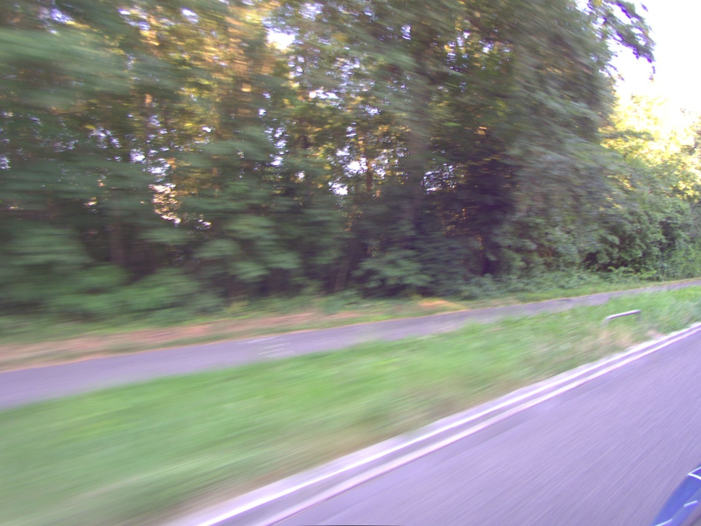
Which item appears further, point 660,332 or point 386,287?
point 386,287

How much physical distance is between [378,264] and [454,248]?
2846 mm

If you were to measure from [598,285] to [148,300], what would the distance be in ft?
61.0

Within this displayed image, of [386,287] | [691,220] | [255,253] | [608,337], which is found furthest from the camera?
[691,220]

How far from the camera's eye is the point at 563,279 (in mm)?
18846

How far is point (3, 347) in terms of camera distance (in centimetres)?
642

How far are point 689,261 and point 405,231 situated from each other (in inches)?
1050

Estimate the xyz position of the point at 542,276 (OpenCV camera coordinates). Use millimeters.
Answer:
(8147, 568, 18428)

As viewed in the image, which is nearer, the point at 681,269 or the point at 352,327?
the point at 352,327

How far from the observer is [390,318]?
1003 centimetres

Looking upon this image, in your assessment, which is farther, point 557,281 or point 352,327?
point 557,281

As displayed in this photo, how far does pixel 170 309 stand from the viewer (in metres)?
8.21

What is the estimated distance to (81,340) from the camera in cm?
692

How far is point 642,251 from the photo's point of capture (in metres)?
24.6

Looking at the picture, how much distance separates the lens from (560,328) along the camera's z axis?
726 cm

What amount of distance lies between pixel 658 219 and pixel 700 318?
55.7 feet

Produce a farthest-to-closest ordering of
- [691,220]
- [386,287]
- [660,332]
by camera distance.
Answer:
1. [691,220]
2. [386,287]
3. [660,332]

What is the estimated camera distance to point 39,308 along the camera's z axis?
7.79m

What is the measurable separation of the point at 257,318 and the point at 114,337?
2.75m

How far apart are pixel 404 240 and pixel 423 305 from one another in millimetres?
2066

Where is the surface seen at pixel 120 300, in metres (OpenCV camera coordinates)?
(-5.13, 0.81, 9.76)

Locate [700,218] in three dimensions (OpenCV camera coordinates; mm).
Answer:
(22991, -2801, 28433)

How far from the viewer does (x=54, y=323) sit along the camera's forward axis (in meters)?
7.68
